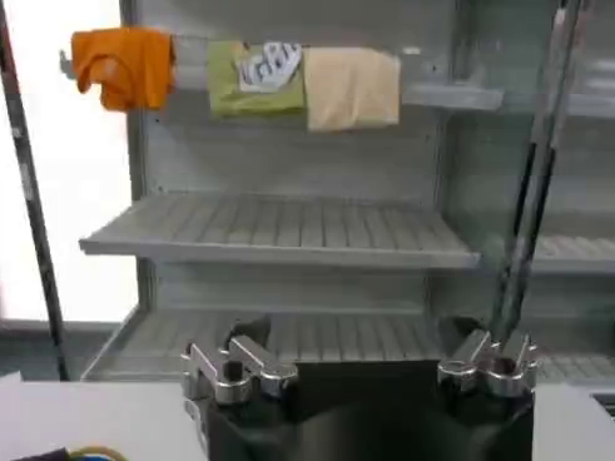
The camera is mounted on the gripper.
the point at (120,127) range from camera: 1440mm.
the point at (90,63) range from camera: 832mm.
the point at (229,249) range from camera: 942mm.
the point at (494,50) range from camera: 930mm.
